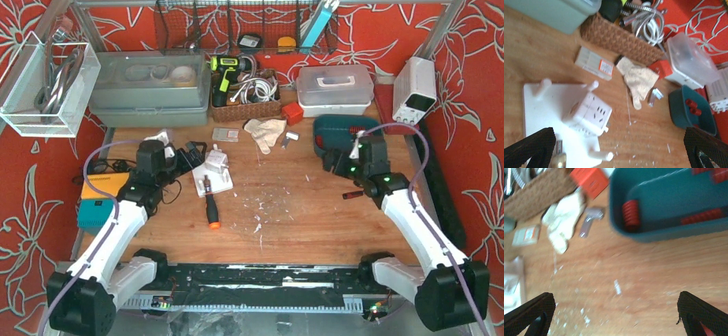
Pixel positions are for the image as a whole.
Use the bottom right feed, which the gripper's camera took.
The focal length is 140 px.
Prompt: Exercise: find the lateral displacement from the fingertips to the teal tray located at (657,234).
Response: 6 cm to the right

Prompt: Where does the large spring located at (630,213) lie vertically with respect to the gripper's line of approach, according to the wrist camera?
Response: 2 cm up

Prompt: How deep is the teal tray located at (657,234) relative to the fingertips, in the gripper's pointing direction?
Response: About 12 cm

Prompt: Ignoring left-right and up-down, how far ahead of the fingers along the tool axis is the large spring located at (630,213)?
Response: About 19 cm

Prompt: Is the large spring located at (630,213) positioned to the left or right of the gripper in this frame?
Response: Right

